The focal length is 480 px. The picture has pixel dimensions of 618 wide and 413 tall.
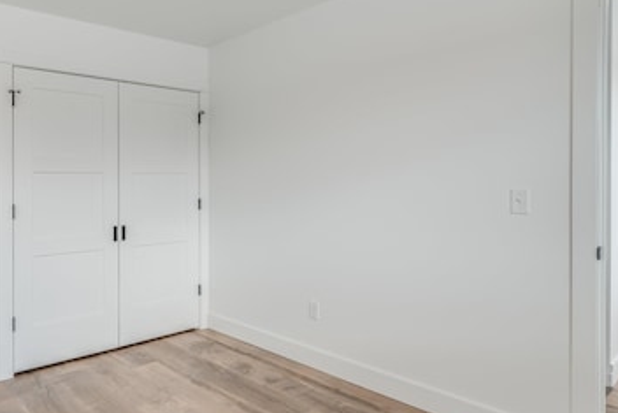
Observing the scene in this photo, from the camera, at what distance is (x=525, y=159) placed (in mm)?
2466

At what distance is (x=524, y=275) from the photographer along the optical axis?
8.24ft

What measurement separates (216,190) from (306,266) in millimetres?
1130

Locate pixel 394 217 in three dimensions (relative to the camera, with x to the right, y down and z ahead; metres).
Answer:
(0.46, 0.05, 2.92)

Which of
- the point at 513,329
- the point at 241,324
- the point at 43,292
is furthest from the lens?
the point at 241,324

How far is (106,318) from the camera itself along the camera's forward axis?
3.41 metres

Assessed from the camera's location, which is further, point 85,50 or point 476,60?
point 85,50

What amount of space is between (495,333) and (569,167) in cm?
86

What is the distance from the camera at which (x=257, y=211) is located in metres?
3.70

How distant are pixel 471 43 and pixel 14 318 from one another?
3.16 meters

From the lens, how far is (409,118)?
2.82m

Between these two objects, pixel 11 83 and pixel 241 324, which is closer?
pixel 11 83

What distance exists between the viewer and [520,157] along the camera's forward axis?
8.14ft

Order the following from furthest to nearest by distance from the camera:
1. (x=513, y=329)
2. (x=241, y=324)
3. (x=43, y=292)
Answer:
(x=241, y=324)
(x=43, y=292)
(x=513, y=329)

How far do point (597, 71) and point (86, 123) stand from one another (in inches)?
116

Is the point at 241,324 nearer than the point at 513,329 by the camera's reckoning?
No

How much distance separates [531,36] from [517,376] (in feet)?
5.25

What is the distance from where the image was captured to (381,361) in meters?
3.03

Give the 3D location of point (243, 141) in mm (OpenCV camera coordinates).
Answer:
(-549, -523, 3777)

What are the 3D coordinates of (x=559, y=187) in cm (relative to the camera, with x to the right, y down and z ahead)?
(107, -9, 239)

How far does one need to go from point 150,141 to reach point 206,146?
557mm

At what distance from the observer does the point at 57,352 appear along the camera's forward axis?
3.11 metres

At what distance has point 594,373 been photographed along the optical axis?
92.0 inches
